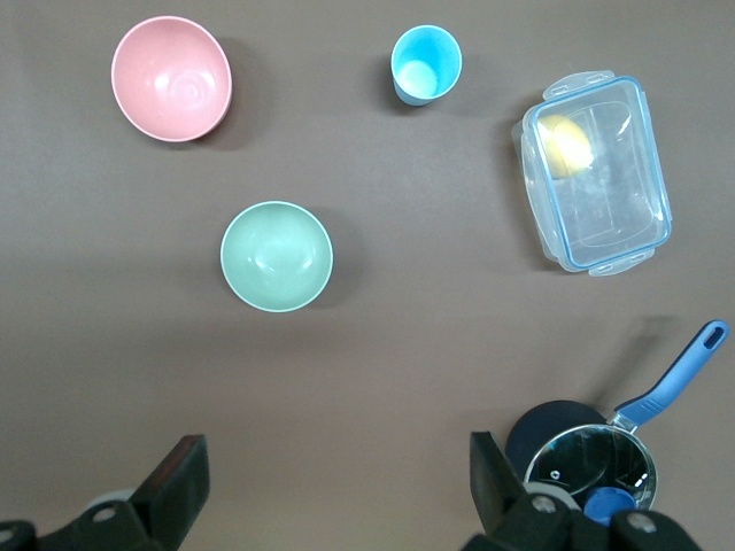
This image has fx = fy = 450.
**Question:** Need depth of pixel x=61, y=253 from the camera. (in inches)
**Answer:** Roughly 22.9 in

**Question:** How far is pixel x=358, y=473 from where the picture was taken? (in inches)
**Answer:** Roughly 25.4 in

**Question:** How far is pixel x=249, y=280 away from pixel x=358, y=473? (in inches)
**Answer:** Roughly 12.7 in

